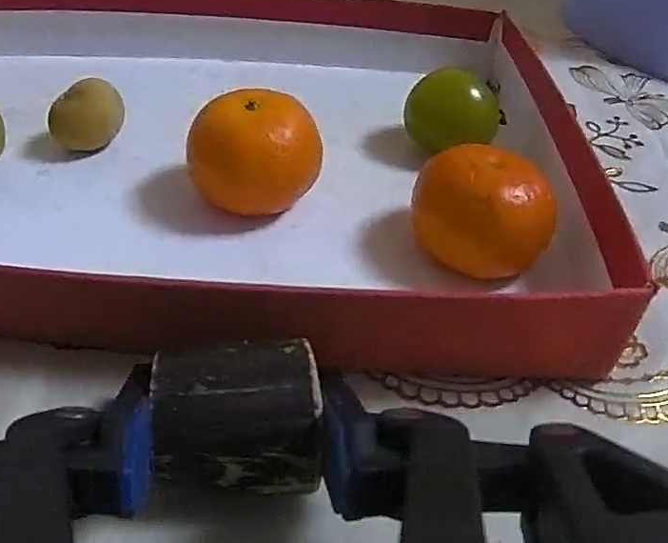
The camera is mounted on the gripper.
[request] Can you tell how far the spot at pixel (x=550, y=7) is from the camera? A rough figure will do.
[reply] 43 centimetres
[request] how much behind the dark cylindrical chunk at pixel (x=237, y=407) is the spot at pixel (x=537, y=142)
A rough figure will do.
[reply] 13 centimetres
[request] Report the depth value at the small yellowish fruit at pixel (x=87, y=113). A rough figure will do.
[reply] 24 centimetres
[request] camera to the spot at pixel (x=108, y=19) distance pls
A rough figure will do.
[reply] 30 centimetres
[request] How distant is the small yellowish fruit at pixel (x=87, y=113) from the dark cylindrical chunk at pixel (x=237, y=407)? A rough figure will do.
[reply] 16 centimetres
